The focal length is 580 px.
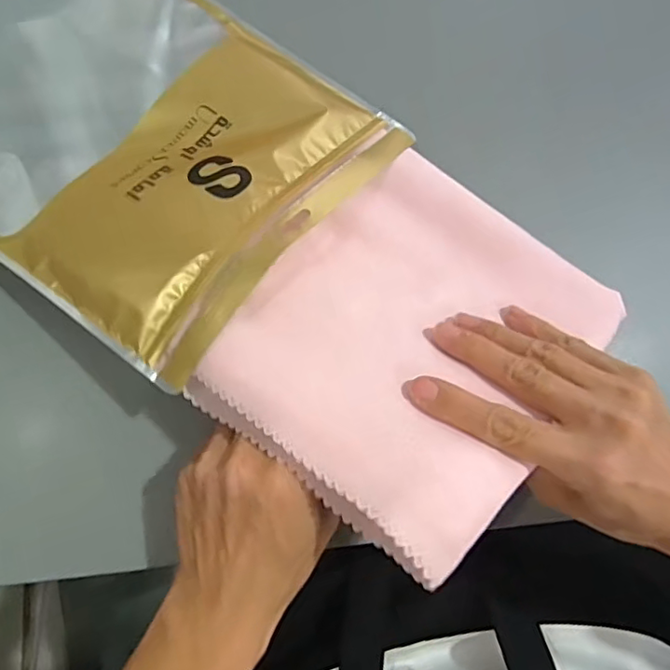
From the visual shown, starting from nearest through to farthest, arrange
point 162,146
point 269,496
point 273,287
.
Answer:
point 269,496 → point 273,287 → point 162,146

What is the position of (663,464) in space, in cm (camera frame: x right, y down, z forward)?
(15.9, 6.3, 29.3)

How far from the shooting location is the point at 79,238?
0.35m

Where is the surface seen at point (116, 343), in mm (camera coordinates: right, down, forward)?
(-126, 5, 326)

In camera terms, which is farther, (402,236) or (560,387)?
(402,236)

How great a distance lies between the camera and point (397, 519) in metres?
0.27

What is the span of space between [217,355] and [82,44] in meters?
0.27

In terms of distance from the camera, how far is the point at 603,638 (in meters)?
0.41

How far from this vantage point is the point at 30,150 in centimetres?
38.4

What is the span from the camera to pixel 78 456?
1.211 ft

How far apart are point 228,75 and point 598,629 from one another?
1.517 ft

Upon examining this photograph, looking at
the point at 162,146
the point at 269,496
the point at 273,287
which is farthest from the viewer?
the point at 162,146

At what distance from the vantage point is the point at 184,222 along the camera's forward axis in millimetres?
342

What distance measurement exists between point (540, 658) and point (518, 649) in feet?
0.05

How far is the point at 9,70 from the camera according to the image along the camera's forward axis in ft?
1.31

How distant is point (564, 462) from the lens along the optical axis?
0.28m

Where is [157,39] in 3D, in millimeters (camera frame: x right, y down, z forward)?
(-129, -215, 406)

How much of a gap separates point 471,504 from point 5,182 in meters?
0.35

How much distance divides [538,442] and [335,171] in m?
0.20

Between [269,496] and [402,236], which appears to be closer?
[269,496]

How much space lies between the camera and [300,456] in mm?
282

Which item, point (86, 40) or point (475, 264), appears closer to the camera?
point (475, 264)

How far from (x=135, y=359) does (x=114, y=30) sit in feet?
0.84
